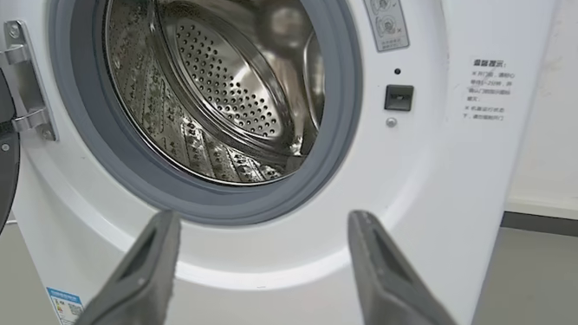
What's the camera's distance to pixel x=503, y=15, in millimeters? 320 millimeters
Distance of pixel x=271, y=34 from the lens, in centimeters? 78.4 centimeters
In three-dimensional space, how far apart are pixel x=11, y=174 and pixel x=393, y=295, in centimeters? 52.6 centimeters
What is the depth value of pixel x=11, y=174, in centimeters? 47.9 centimeters
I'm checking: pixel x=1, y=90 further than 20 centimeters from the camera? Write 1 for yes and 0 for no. 1
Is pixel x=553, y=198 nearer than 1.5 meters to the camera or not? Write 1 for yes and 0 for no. 1
